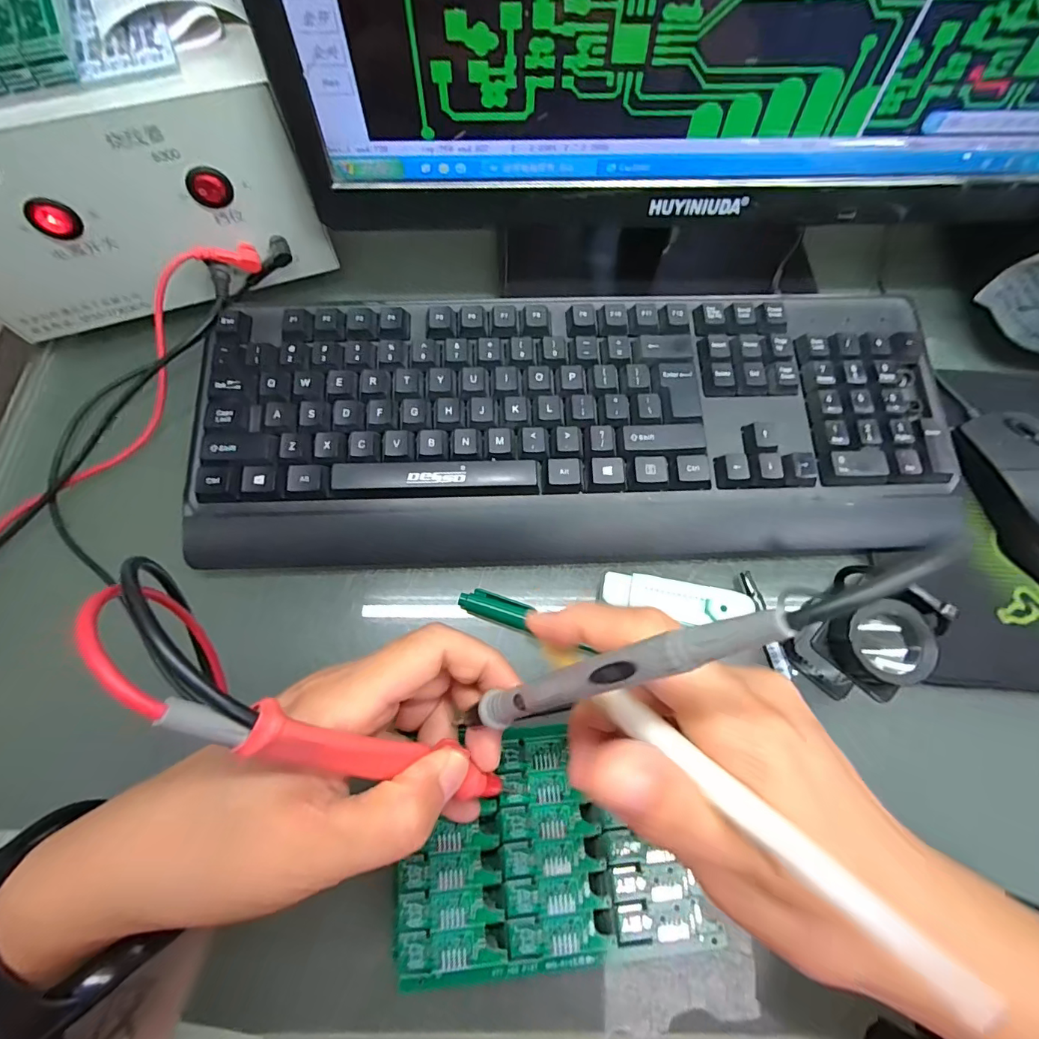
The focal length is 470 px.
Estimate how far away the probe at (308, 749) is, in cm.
14.7
